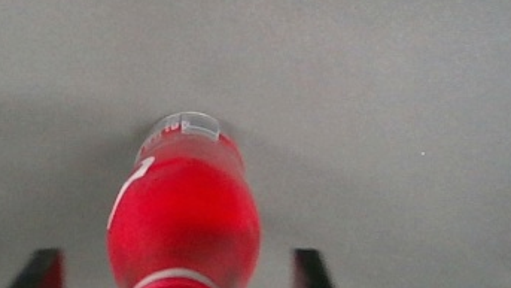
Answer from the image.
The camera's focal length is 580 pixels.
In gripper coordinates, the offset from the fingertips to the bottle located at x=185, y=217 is 3 mm right, 8 mm up and 19 mm forward.
